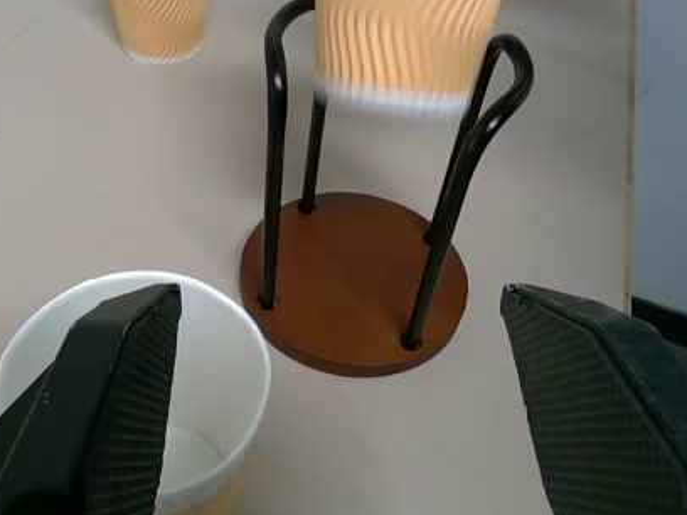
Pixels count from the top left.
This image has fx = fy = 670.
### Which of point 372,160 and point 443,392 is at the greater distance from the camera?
point 372,160

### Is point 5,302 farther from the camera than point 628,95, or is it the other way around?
point 628,95

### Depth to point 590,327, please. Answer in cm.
8

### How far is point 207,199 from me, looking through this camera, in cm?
34

